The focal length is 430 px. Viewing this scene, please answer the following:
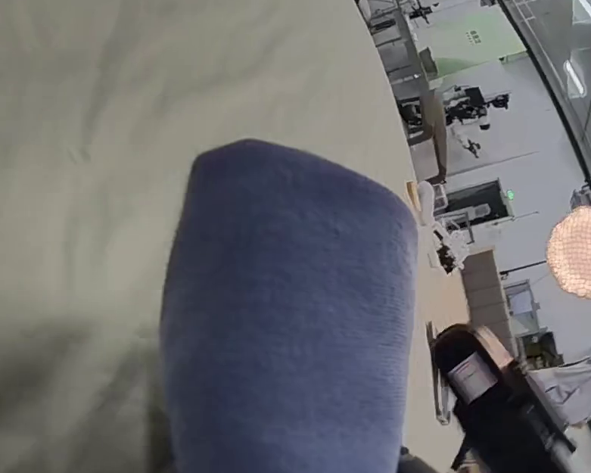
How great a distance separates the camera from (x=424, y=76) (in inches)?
197.56

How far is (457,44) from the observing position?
518.1cm

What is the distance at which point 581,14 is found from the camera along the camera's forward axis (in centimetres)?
745.7

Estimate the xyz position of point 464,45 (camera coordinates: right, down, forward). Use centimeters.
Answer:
(225.3, -258.3, 513.0)

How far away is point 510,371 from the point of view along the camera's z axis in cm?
23.5

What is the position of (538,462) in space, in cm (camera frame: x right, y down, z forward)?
(14.4, 13.4, 20.5)

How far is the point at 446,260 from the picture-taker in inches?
93.14

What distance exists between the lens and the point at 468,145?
469.9cm

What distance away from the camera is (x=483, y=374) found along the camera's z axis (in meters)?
0.24

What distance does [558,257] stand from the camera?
355.2cm

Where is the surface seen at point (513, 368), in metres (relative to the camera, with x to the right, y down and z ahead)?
(0.135, 0.082, 0.237)

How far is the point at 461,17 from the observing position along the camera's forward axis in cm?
534.5
